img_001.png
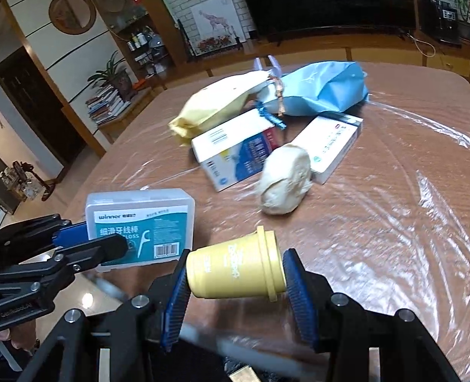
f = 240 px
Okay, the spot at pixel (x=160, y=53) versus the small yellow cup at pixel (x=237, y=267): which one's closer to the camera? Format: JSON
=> {"value": "small yellow cup at pixel (x=237, y=267)"}
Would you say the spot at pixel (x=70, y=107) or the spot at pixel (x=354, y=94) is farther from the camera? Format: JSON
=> {"value": "spot at pixel (x=70, y=107)"}
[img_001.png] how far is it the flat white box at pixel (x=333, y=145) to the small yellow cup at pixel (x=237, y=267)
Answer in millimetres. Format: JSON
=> {"value_mm": 164}
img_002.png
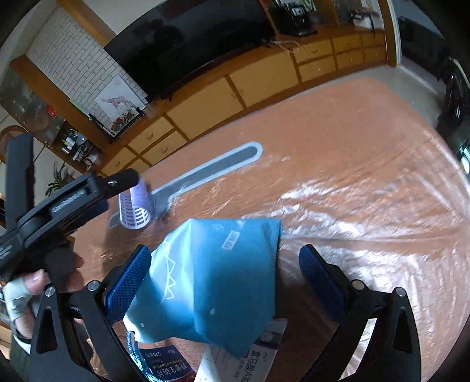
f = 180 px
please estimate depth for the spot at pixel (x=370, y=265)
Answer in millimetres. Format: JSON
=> {"value_mm": 90}
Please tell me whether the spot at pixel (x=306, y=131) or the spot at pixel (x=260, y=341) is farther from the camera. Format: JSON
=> {"value": "spot at pixel (x=306, y=131)"}
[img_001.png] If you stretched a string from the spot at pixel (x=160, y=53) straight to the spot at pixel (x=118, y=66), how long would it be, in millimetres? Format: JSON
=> {"value_mm": 429}
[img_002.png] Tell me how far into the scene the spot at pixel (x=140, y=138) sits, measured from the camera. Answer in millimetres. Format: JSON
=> {"value_mm": 1413}
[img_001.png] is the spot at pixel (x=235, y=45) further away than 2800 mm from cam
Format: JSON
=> {"value": false}
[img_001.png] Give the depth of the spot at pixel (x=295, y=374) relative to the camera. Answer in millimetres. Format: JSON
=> {"value_mm": 102}
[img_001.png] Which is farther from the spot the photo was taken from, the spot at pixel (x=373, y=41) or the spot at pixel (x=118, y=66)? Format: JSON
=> {"value": "spot at pixel (x=118, y=66)"}
